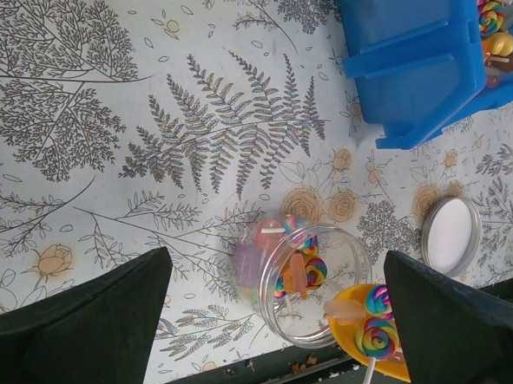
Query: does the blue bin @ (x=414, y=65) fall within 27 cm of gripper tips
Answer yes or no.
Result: Yes
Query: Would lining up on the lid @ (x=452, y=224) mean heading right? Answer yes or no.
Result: Yes
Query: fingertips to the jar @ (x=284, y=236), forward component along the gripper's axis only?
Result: 7.6 cm or so.
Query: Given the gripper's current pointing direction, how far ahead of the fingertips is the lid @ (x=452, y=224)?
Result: Close to 16.1 cm.
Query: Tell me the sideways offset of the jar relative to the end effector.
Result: Approximately 0.5 cm right.
